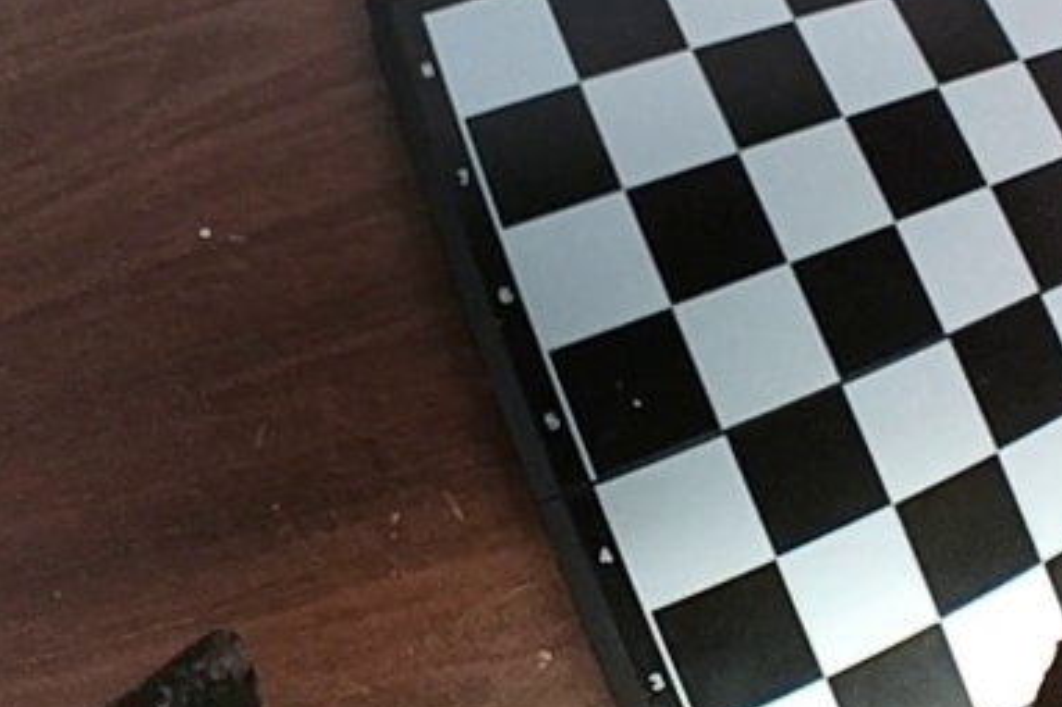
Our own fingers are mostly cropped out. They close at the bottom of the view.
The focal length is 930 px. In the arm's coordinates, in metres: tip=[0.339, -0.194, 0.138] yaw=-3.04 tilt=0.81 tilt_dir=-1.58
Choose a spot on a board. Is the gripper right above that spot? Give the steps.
Board: pixel (927, 309)
Going straight down, the gripper lands at: (596, 635)
Error right in the picture ≈ 0.082 m
Error up in the picture ≈ 0.078 m
Picture right, in the arm's axes = (cos(yaw), sin(yaw)) = (cos(-3.04), sin(-3.04)) = (-0.995, -0.101)
Picture up, in the arm's axes = (-sin(yaw), cos(yaw)) = (0.101, -0.995)
Move = error right × picture right + error up × picture up = 0.082 × (-0.995, -0.101) + 0.078 × (0.101, -0.995) = (-0.074, -0.086) m
Target = tip + move = (0.339, -0.194) + (-0.074, -0.086) = (0.265, -0.280) m
Distance to move = √((-0.074)² + (-0.086)²) = 0.113 m
Lined up (within 0.02 m)? 0.113 ≥ 0.02, so no
